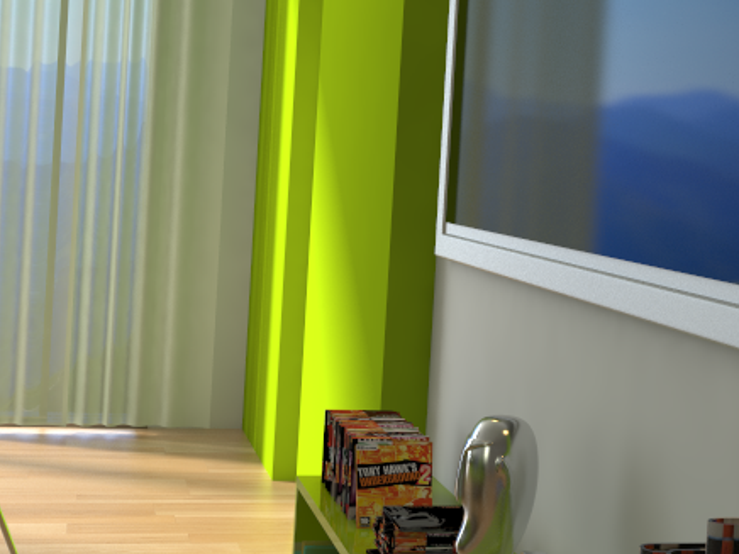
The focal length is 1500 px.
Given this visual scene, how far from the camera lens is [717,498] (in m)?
1.76

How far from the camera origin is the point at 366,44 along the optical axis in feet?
11.6

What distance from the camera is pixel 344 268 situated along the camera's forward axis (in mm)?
3690

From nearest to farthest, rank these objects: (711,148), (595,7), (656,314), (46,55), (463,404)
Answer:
(711,148) → (656,314) → (595,7) → (463,404) → (46,55)

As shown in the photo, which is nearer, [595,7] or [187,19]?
[595,7]

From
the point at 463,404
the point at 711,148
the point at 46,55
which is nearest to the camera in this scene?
the point at 711,148

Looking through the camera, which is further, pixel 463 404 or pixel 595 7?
pixel 463 404

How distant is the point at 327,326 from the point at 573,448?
1.68 meters

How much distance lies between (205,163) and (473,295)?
2.71 metres

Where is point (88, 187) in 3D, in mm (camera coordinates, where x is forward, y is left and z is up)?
(5393, 990, 320)

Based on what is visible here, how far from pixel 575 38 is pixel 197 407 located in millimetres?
3497

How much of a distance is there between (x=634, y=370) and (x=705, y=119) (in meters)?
0.43

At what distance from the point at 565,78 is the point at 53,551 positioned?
2.17m

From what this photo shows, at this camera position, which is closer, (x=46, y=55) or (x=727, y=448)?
(x=727, y=448)

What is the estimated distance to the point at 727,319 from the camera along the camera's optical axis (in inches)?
66.0

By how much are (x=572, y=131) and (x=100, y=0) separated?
11.2ft

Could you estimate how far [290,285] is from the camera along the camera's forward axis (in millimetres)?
4764

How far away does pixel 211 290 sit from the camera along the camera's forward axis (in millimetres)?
5470

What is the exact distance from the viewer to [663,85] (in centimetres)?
189

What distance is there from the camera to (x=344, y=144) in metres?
3.77

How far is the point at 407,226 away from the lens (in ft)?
10.4

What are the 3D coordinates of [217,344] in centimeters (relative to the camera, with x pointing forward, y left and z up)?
(564, 56, -25)

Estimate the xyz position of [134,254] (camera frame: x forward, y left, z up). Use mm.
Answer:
(5452, 836, 81)
